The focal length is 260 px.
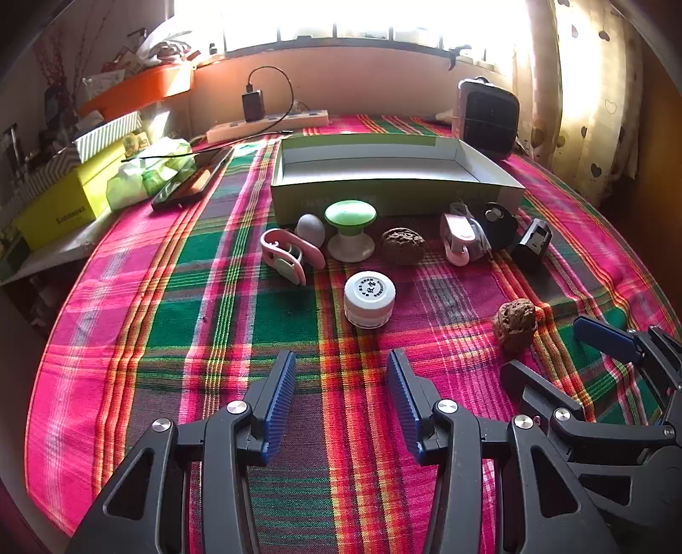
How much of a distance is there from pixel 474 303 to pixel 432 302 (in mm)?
29

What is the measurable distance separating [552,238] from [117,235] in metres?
0.49

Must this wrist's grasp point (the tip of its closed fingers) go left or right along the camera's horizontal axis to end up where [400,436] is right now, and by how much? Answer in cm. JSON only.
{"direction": "right", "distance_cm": 2.7}

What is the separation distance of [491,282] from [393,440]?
12.8cm

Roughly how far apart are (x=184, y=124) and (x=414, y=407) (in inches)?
28.83

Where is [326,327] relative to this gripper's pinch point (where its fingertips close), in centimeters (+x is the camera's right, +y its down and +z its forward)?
(-0.8, -1.4, 1.3)

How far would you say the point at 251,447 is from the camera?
0.205 feet

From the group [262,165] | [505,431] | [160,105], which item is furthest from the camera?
[160,105]

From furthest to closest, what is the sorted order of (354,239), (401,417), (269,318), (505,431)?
(354,239) → (269,318) → (401,417) → (505,431)

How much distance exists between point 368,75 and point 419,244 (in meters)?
0.61

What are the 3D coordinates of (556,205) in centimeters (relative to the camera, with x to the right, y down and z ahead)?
(30.6, -12.0, 26.5)

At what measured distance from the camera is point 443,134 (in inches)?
17.95

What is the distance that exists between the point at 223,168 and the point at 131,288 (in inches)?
8.79

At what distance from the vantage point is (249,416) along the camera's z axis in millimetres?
72

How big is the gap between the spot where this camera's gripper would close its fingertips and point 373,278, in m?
0.05

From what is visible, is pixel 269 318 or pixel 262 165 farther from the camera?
pixel 262 165

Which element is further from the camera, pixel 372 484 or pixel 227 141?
pixel 227 141

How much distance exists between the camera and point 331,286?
164 millimetres

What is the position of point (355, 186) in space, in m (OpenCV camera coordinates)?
(0.011, -0.078, 0.188)

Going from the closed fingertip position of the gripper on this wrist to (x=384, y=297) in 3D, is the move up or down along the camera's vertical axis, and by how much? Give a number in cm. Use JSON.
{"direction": "up", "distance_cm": 3.1}

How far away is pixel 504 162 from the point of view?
1.184ft

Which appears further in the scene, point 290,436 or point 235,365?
point 235,365

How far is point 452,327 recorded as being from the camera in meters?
0.14

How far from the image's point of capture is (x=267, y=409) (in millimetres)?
76

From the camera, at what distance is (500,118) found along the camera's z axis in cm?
29.8

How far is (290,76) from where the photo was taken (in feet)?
1.58

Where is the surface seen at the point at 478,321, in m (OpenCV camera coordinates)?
(0.084, 0.019, 0.144)
